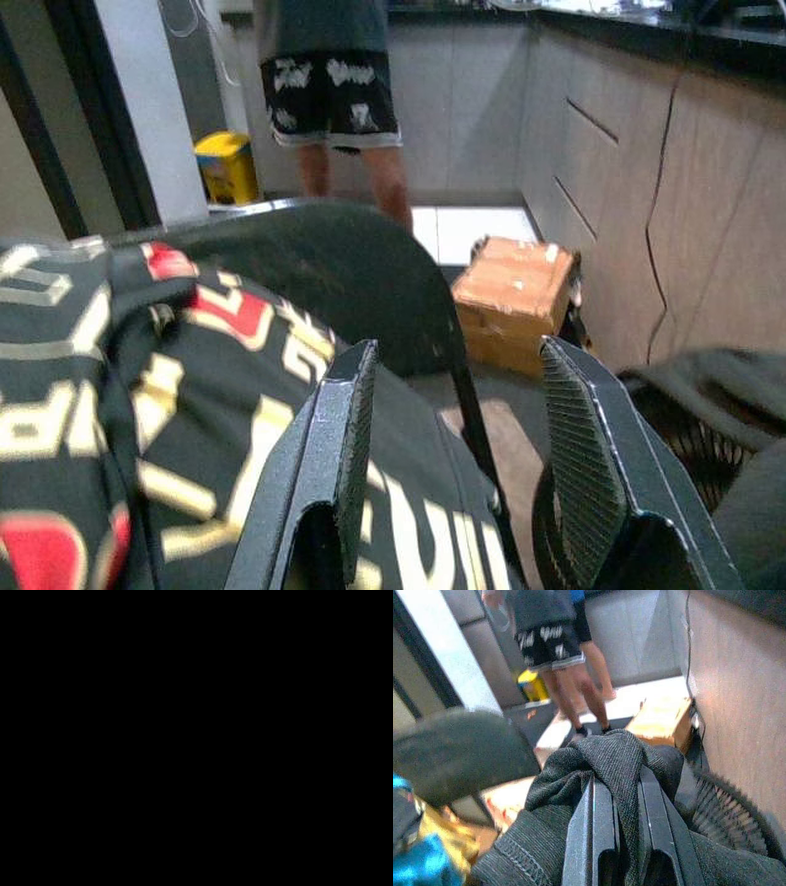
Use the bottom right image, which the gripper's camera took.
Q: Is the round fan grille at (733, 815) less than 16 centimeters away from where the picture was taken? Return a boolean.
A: false
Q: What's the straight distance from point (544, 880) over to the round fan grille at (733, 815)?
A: 35.7 centimeters
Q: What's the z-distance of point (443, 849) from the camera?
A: 34.4 centimeters
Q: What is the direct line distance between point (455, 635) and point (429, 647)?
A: 14.1 centimeters
